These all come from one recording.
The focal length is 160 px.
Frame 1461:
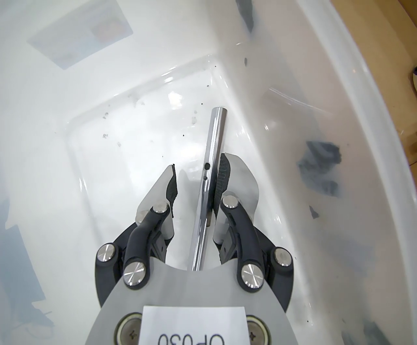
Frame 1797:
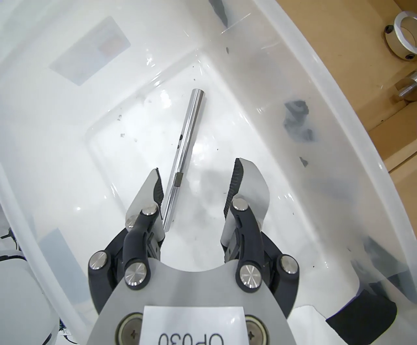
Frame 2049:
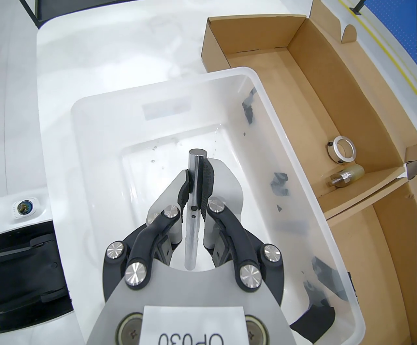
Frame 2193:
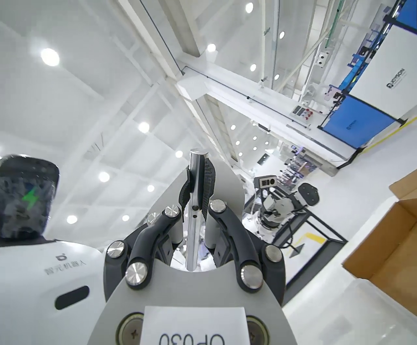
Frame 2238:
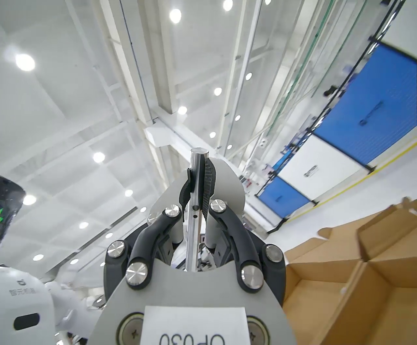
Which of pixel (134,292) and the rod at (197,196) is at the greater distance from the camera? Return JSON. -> {"value": "rod at (197,196)"}
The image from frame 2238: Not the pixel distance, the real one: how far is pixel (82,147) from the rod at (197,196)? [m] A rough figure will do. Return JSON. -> {"value_m": 3.53}
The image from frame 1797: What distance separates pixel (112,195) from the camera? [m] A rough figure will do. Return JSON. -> {"value_m": 0.19}
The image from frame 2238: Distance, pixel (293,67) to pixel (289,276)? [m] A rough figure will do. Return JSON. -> {"value_m": 5.54}
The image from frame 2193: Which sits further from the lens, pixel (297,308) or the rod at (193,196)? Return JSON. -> {"value": "pixel (297,308)"}
